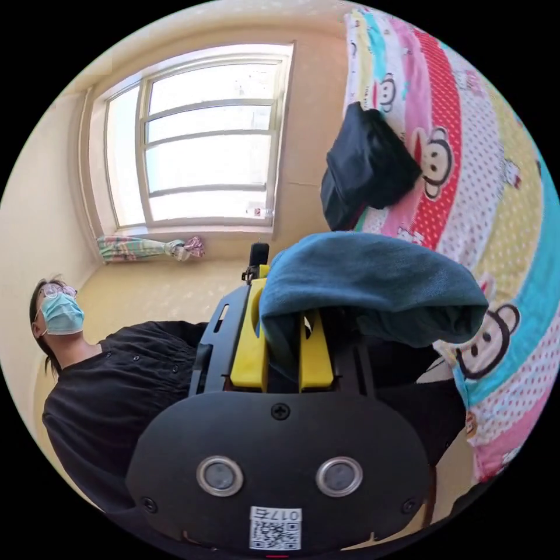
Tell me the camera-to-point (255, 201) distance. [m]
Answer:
Approximately 1.32 m.
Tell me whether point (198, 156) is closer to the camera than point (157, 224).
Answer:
Yes.
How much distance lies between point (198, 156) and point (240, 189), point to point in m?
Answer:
Around 0.49 m.
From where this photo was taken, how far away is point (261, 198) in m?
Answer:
About 1.32 m from the camera.
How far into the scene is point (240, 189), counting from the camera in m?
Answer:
Point (240, 189) sits about 1.25 m away.
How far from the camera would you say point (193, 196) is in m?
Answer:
Around 1.24 m.
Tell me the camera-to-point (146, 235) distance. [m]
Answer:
About 1.23 m.
